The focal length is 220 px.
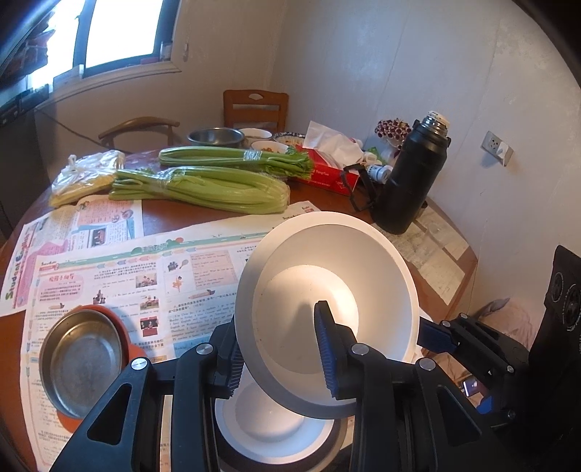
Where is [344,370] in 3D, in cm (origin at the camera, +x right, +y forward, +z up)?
(2.1, 7.3, -4.5)

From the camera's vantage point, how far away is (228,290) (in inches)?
11.75

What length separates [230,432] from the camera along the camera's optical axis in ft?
0.56

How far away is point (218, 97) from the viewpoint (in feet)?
3.66

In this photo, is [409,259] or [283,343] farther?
[409,259]

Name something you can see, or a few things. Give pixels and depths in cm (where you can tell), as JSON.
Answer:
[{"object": "black thermos", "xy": [410, 182], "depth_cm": 40.5}, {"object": "white bowl", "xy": [327, 276], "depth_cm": 15.5}, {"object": "plastic bag", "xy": [84, 174]}, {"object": "steel plate", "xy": [84, 363]}, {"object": "steel bowl", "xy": [216, 136], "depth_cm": 58.6}, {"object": "red tissue box", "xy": [323, 171], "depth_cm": 52.2}]

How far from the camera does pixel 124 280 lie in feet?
0.88

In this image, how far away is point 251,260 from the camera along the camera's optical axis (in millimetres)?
102

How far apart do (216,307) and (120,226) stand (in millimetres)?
256

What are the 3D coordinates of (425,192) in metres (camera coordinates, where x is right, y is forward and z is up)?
(0.301, 0.412, 0.123)

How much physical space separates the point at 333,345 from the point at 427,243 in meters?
0.55

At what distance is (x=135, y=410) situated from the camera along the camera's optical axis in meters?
0.04

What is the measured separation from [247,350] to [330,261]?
8.7cm

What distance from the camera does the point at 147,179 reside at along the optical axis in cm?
37.5

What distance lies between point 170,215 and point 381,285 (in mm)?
387

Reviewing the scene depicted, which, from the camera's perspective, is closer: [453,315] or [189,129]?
[453,315]

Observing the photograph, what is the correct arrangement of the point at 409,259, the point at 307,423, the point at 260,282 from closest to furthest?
the point at 260,282 → the point at 307,423 → the point at 409,259

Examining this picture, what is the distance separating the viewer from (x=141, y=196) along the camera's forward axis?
1.293 ft
